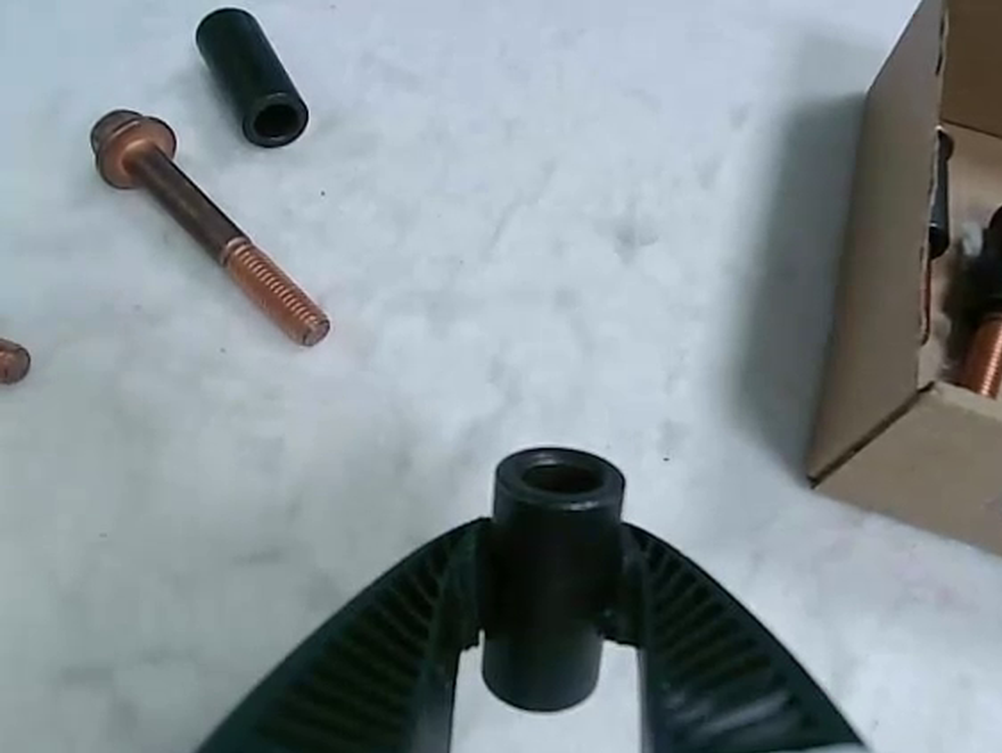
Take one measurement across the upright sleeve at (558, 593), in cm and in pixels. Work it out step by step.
True span ~ 4.2 cm
Edge pixels: (554, 448), (563, 710)
Span in the image = sqrt((563 - 554)**2 + (710 - 448)**2) = 262 px
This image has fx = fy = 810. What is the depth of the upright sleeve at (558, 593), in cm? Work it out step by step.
Distance from the camera = focal length * true span / span in the image = 810 * 4.2 / 262 = 13.0 cm
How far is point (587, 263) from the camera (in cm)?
21.7
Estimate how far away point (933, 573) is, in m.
0.187
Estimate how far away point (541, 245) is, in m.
0.218
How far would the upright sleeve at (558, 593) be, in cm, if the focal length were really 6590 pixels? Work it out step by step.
Distance from the camera = focal length * true span / span in the image = 6590 * 4.2 / 262 = 105.6 cm
